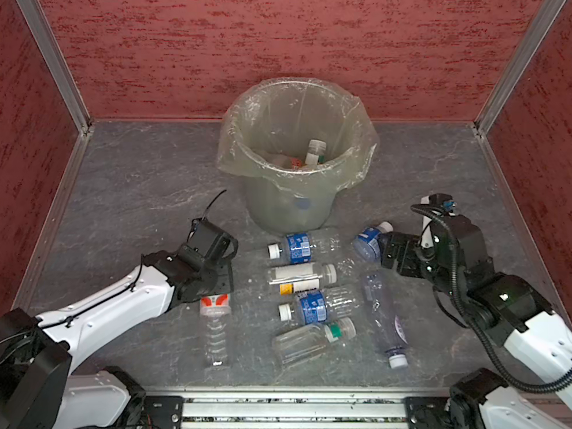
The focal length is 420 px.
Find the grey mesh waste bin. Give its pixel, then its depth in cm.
(294, 144), 102.1 cm
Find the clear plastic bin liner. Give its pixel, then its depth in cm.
(302, 138), 101.0 cm
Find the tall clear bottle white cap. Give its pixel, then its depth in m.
(390, 315), 0.885 m
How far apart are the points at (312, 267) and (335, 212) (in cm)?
17.0
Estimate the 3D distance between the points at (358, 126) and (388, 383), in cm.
49.9
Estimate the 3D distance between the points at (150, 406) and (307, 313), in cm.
33.6
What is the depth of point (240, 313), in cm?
88.7
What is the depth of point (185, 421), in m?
0.770
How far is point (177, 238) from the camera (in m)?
1.003
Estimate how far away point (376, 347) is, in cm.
84.2
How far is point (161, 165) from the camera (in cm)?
114.1
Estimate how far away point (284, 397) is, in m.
0.791
